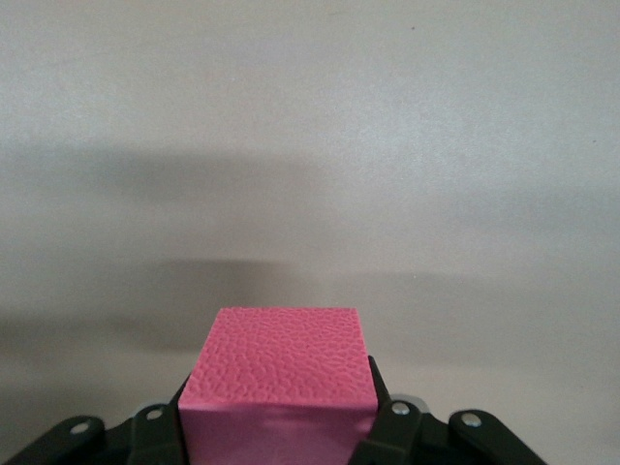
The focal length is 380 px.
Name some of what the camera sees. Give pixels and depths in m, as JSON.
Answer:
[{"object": "red block", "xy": [278, 372], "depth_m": 0.127}]

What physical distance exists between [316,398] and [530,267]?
0.228 m

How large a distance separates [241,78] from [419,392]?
0.874 ft

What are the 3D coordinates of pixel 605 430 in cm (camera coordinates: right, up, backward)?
(24.3, -16.3, -30.9)

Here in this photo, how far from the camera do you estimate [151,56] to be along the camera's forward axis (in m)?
0.237

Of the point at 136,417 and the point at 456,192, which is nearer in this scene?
the point at 136,417

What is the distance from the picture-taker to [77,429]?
10.1cm

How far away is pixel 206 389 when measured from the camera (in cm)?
12.0

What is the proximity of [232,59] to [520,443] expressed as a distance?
0.243m

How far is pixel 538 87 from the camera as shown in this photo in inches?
9.76

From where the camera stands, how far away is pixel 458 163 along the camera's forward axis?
257 mm

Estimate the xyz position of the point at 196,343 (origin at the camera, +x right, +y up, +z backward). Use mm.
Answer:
(-87, -82, -280)

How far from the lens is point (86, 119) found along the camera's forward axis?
0.243 metres

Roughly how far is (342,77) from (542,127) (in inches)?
5.57

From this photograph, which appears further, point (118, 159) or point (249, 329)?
point (118, 159)

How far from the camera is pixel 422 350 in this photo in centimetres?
28.7

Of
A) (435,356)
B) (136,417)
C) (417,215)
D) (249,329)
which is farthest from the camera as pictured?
(435,356)

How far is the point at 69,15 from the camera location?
0.755 feet
